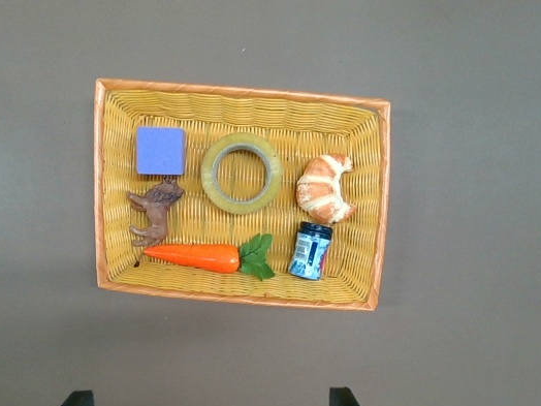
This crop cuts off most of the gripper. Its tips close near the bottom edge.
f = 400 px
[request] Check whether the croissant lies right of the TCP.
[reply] Yes
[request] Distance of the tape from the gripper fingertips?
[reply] 43.2 cm
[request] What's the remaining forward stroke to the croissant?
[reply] 40.2 cm
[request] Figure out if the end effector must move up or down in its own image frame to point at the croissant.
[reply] Up
